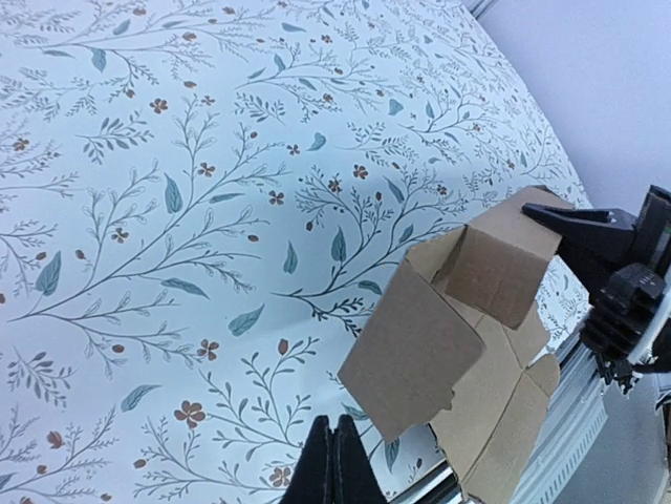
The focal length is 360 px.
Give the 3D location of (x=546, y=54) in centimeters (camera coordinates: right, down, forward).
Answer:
(48.3, -43.4, 62.7)

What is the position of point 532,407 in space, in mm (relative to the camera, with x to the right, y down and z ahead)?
(193, 156, 285)

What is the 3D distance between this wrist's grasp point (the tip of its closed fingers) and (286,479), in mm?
169

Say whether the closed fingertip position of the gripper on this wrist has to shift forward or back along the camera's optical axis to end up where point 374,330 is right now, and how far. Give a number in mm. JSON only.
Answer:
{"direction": "forward", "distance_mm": 70}

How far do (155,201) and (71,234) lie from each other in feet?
0.23

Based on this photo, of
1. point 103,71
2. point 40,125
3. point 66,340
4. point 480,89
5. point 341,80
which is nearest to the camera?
point 66,340

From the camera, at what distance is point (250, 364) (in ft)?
0.77

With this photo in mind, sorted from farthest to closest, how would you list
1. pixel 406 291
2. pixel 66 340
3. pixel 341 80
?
pixel 341 80 > pixel 66 340 > pixel 406 291

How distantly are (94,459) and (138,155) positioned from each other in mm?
225

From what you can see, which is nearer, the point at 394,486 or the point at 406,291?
the point at 406,291

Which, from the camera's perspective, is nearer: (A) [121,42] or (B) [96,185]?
(B) [96,185]

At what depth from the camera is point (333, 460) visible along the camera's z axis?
0.07 m

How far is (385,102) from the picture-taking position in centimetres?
39.6

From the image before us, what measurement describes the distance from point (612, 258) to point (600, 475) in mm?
456

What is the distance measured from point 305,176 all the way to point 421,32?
0.40 metres

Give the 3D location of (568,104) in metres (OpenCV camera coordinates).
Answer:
(0.520, -0.312, 0.626)

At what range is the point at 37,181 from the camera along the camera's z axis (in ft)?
0.68

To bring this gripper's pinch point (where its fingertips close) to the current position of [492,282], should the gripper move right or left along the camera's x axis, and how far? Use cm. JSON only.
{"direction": "right", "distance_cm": 8.0}

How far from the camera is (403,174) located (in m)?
0.36

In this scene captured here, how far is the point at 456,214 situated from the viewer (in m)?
0.38

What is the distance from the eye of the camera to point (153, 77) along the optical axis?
27.9 centimetres

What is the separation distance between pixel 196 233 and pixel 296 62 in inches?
9.07

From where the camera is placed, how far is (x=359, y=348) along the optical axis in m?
0.17

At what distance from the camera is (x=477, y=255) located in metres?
0.17

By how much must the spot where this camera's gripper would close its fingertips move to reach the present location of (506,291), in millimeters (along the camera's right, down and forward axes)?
(86, -31, 69)

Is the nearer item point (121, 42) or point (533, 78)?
point (121, 42)

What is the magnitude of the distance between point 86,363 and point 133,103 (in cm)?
21.5
